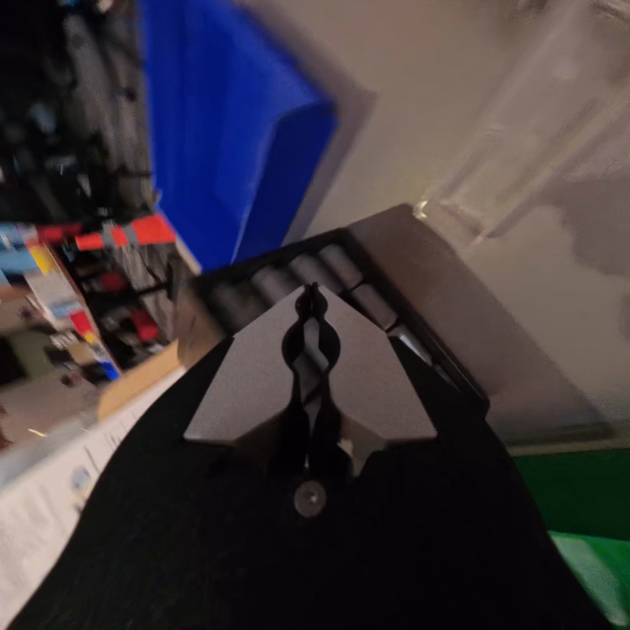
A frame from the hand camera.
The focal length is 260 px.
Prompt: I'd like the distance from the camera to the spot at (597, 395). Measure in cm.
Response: roughly 23.2 centimeters

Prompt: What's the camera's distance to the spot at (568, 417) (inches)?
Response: roughly 10.0 inches

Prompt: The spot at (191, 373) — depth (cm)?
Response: roughly 8.2 centimeters

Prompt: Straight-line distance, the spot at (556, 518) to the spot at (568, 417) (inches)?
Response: roughly 3.6 inches

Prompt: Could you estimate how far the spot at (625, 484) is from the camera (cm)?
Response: roughly 20.2 centimeters

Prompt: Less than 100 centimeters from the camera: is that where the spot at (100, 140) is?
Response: no

